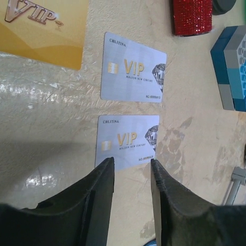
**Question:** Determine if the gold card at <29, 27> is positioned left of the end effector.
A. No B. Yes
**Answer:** B

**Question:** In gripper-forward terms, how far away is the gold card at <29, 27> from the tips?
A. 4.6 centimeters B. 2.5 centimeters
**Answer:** A

